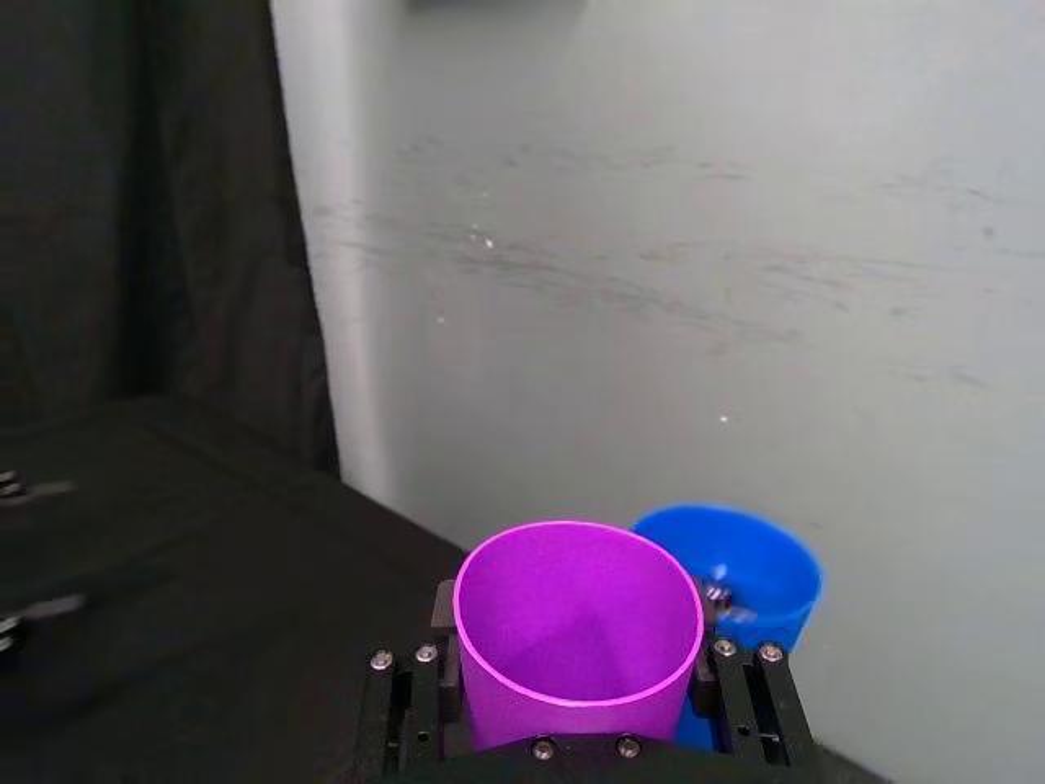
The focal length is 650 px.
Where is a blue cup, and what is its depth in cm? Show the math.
Pixel: (743, 575)
Edges: (693, 504), (797, 637)
Span in pixels = √((797 - 693)² + (637 - 504)²) = 169 px
True span ≈ 6.0 cm
Distance from the camera = focal length · true span / span in pixels = 650 · 6.0 / 169 = 23.1 cm
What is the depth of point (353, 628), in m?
0.425
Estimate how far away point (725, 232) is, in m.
0.598
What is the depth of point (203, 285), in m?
0.821
